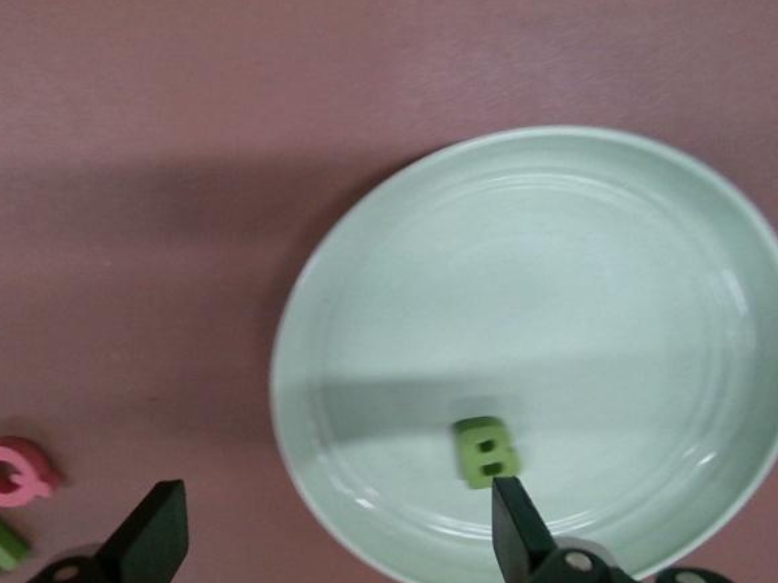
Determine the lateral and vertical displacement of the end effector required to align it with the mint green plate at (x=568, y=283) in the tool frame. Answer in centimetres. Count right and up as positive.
9, 6
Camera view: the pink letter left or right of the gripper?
left
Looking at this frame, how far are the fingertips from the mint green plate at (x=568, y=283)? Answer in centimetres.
12
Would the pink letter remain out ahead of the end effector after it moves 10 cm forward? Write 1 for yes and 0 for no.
0
